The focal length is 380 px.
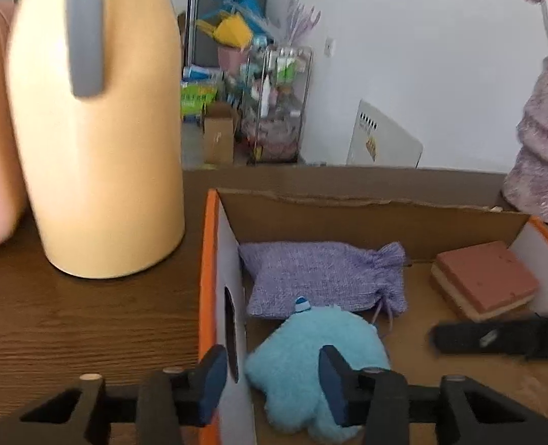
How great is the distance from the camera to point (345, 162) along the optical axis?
159.9 centimetres

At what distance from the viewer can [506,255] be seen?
33.5cm

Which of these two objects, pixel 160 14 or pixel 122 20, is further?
pixel 160 14

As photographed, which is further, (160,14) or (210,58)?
(210,58)

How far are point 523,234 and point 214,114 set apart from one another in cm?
192.2

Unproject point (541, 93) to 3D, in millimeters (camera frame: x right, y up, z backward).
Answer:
(383, 197, -426)

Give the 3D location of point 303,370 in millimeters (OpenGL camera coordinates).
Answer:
(17, -85, -207)

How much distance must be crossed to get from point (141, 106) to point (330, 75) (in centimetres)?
159.8

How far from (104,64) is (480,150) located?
0.945 m

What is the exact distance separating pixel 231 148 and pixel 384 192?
1.641 metres

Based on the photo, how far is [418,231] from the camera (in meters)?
0.337

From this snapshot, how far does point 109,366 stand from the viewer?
9.12 inches

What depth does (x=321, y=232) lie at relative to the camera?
0.320m

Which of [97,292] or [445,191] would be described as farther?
[445,191]

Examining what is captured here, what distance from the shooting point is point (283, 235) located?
31.7 cm

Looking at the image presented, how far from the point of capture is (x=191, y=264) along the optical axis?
325 millimetres

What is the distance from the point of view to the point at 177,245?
0.340m

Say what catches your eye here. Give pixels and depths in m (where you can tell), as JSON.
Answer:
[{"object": "orange-rimmed cardboard box", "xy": [208, 276], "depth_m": 0.216}, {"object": "wooden table", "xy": [48, 327], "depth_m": 0.248}, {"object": "pink sponge block", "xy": [485, 284], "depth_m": 0.294}, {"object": "fluffy blue plush toy", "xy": [312, 352]}, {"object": "tall yellow jug", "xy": [99, 149], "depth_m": 0.233}, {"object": "lilac drawstring pouch", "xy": [322, 276], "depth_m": 0.269}]
